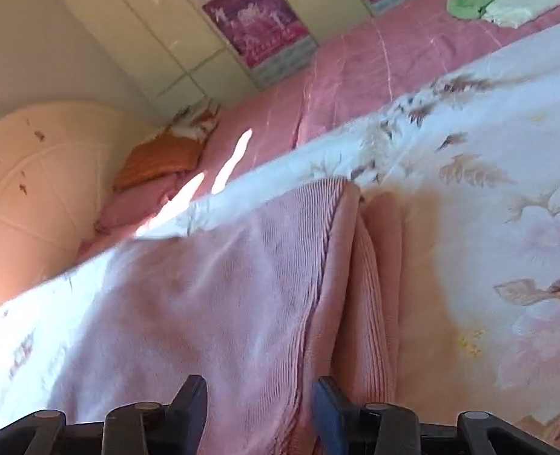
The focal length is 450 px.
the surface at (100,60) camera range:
235.7 cm.
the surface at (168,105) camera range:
264.0 cm.
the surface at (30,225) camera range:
151.3 cm.
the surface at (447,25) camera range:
121.3 cm.
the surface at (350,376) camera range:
18.9 cm.
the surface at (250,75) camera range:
249.4 cm.
